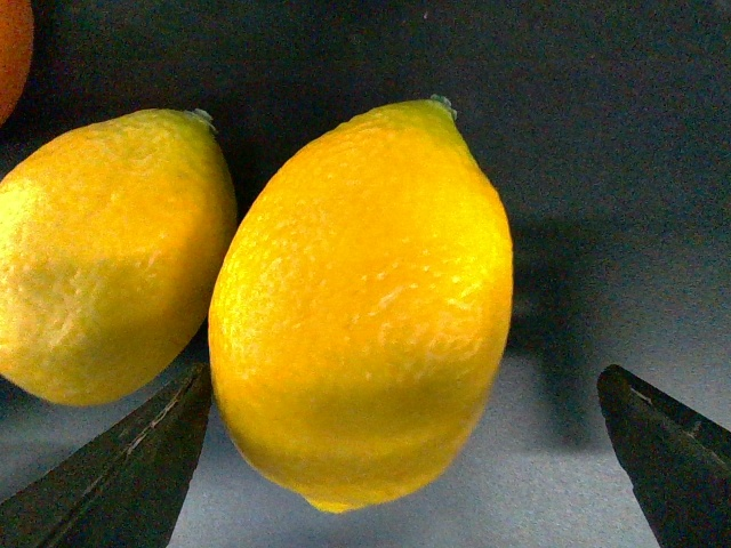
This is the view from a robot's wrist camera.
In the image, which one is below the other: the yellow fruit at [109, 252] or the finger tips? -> The finger tips.
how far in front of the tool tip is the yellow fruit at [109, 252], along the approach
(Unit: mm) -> 7 mm.
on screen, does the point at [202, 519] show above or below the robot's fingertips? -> Below.
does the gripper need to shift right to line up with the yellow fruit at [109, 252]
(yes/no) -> No.
